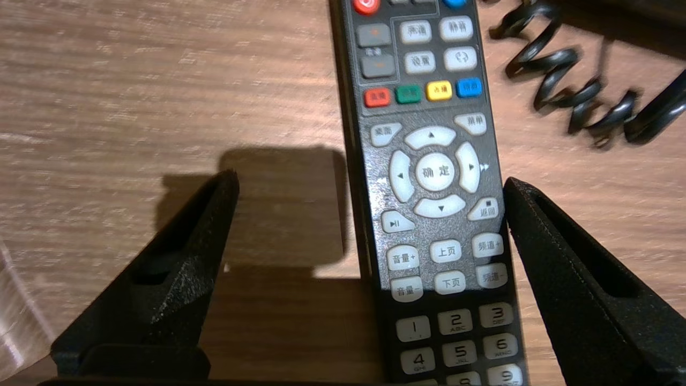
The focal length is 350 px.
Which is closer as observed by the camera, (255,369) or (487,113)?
(487,113)

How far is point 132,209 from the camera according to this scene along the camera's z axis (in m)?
0.128

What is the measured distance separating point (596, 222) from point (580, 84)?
0.192 feet

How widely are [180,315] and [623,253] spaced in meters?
0.175

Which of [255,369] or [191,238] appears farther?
[255,369]

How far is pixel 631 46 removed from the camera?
0.144 m

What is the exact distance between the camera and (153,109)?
128mm

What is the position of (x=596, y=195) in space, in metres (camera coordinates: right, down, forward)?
(0.108, 0.000, 0.147)

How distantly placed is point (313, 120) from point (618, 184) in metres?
0.133

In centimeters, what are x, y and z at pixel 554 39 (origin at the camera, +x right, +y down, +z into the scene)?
(8.6, -6.3, 14.0)

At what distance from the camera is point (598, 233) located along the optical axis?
149 millimetres

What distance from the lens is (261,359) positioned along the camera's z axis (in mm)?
132

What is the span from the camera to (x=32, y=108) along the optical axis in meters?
0.124

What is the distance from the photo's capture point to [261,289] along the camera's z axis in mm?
132

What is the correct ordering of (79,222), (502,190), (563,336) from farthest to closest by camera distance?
(79,222) → (502,190) → (563,336)

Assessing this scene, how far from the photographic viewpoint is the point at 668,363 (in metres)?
0.055

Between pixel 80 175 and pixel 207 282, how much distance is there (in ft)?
0.283

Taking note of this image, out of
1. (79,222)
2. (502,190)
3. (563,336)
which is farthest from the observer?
(79,222)

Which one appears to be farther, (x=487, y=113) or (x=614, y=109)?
(x=614, y=109)

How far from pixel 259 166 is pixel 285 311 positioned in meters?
0.056

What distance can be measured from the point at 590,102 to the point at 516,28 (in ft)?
0.145

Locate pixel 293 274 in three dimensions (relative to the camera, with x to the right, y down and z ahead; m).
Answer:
(-0.019, 0.030, 0.133)

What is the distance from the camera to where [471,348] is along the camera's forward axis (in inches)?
4.35
